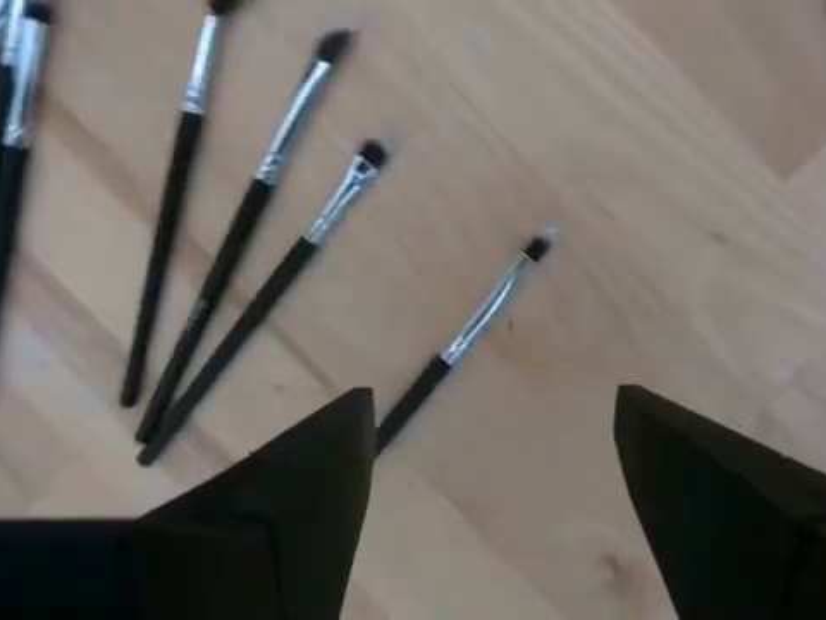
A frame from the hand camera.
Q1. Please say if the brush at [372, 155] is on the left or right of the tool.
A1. Looks like left.

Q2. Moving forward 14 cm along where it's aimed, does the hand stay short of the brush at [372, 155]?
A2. no

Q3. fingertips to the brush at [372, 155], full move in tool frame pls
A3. Move 3.1 cm to the left, 4.0 cm up and 8.3 cm forward.

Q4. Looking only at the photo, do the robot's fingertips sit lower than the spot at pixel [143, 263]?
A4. Yes.

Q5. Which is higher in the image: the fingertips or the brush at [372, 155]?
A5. In the image, the brush at [372, 155] appears higher than the fingertips.

